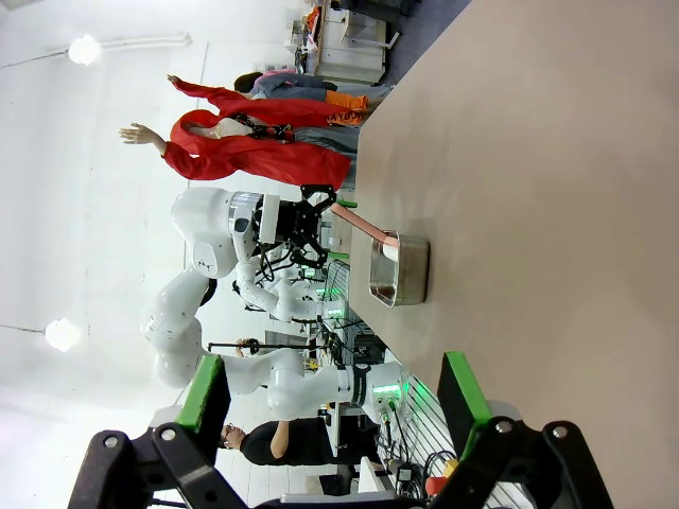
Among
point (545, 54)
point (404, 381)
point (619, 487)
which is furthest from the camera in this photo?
point (404, 381)

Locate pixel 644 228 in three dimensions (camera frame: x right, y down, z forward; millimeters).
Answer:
(216, -23, 212)

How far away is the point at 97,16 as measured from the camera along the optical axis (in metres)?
3.438

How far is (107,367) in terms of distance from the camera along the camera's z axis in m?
4.219

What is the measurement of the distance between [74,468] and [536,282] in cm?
488.8

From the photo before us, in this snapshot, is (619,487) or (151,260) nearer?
(619,487)

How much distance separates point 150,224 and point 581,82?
4.857m

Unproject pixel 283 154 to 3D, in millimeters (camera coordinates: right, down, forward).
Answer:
(-268, -498, 1741)

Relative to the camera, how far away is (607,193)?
9.83 inches

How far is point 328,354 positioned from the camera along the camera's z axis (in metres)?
2.489

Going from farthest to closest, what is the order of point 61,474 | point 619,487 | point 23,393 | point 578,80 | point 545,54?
1. point 23,393
2. point 61,474
3. point 545,54
4. point 578,80
5. point 619,487

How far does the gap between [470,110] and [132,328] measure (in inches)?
192.58

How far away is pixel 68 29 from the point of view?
11.205ft

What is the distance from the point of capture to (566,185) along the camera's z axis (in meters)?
0.301

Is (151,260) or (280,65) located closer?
(151,260)

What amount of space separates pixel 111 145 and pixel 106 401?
3.346m

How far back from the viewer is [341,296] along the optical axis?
2.383 m

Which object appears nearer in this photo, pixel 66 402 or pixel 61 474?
pixel 61 474

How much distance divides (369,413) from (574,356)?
89.9cm

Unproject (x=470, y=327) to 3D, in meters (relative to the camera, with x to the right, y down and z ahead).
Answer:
(0.166, 0.085, 0.468)

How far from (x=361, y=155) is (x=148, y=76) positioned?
14.955ft

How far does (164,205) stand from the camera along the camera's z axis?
174.07 inches

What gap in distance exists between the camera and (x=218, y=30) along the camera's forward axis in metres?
4.380
